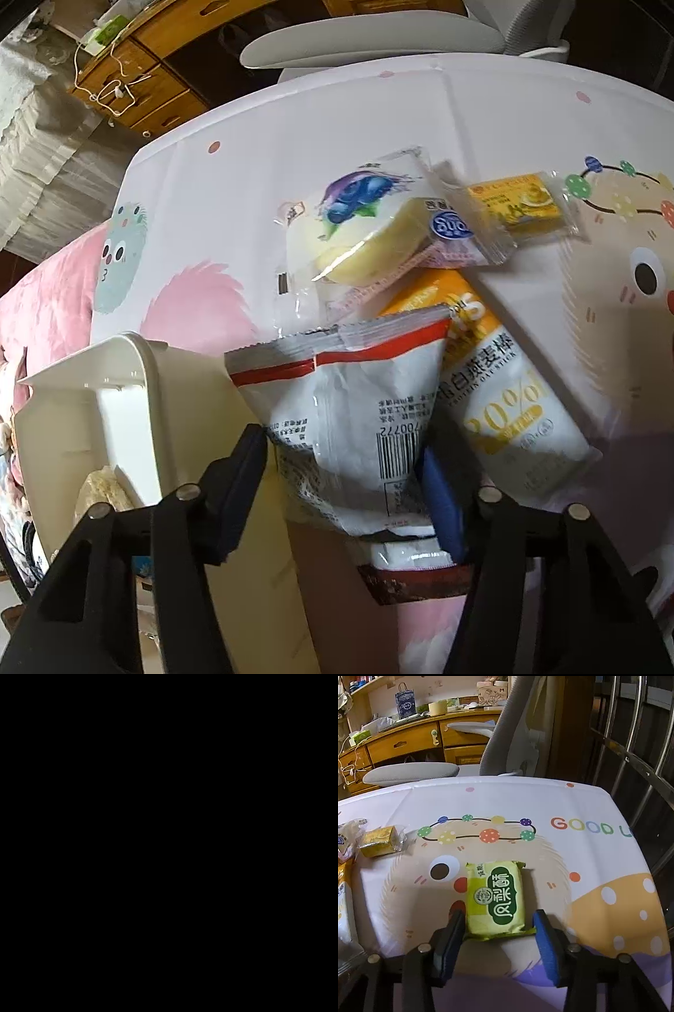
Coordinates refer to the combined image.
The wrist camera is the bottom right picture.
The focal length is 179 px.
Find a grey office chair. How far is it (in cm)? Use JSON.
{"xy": [428, 770], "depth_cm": 28.0}
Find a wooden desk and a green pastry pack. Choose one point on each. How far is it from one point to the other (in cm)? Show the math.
Wooden desk: pixel (405, 744), depth ≈ 68.8 cm
Green pastry pack: pixel (495, 900), depth ≈ 12.0 cm
Gap across the image ≈ 84.6 cm
Depth gap = 68.8 − 12.0 = 56.8 cm
Distance = √(gap across the image² + depth gap²) = √(84.6² + 56.8²) = 101.9 cm
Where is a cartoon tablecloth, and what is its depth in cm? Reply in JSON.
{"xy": [527, 804], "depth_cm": 21.2}
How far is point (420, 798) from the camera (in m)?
0.232
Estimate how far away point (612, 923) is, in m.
0.121
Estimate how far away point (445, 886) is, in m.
0.147
